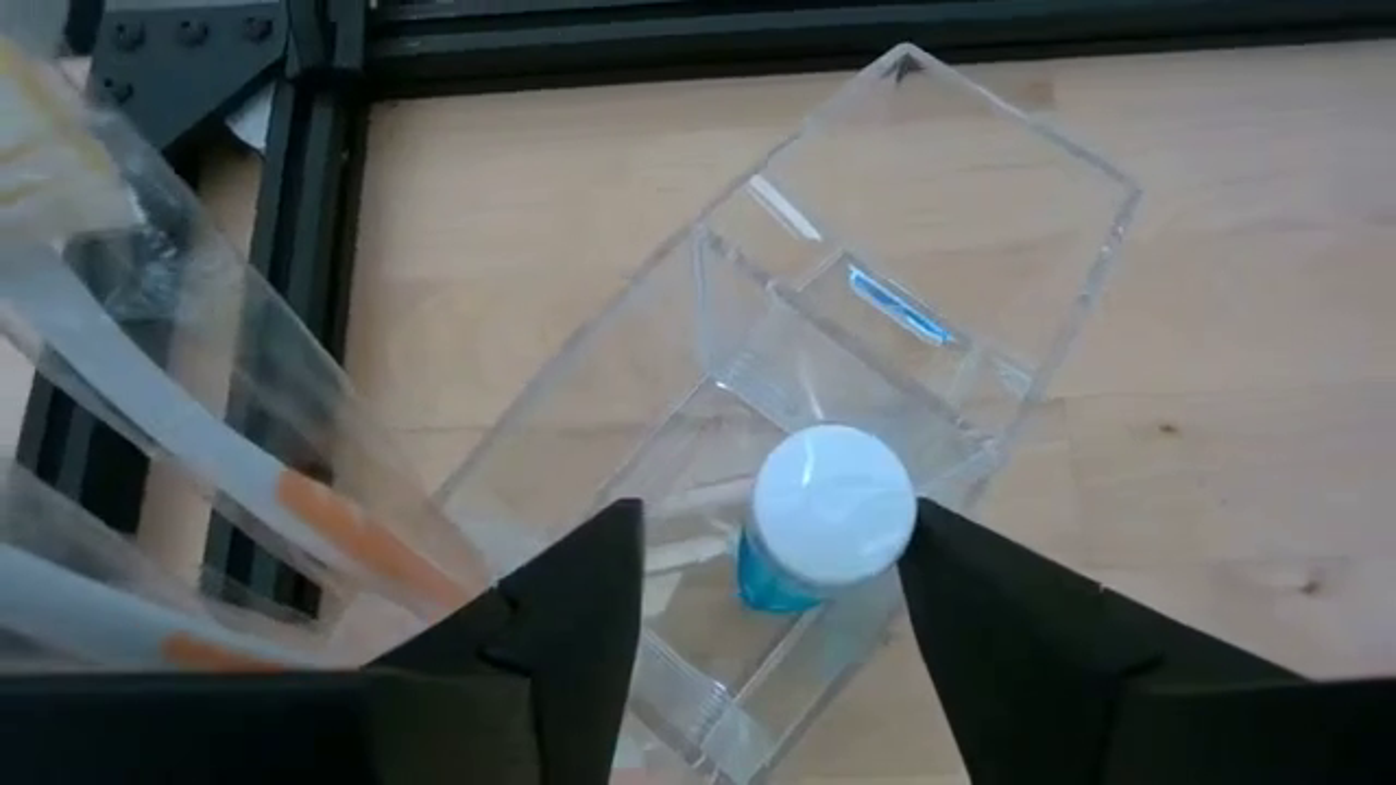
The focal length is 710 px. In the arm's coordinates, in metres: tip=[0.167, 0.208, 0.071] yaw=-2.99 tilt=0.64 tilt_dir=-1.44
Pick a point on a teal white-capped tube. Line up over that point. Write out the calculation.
Teal white-capped tube: pixel (827, 511)
Spot straight below the gripper: (768, 522)
Offset right in the picture ≈ 0.006 m
Offset up in the picture ≈ -0.001 m
Picture right, in the arm's axes = (cos(yaw), sin(yaw)) = (cos(-2.99), sin(-2.99)) = (-0.989, -0.151)
Picture up, in the arm's axes = (-sin(yaw), cos(yaw)) = (0.151, -0.989)
Move = offset right * picture right + offset up * picture up = 0.006 * (-0.989, -0.151) + (-0.001) * (0.151, -0.989) = (-0.006, 0.000) m
Goal = tip + move = (0.167, 0.208) + (-0.006, 0.000) = (0.161, 0.208) m
Length of the move = sqrt((-0.006)^2 + 0.000^2) = 0.006 m
Lined up to begin with (within 0.02 m)? 0.006 < 0.02, so yes
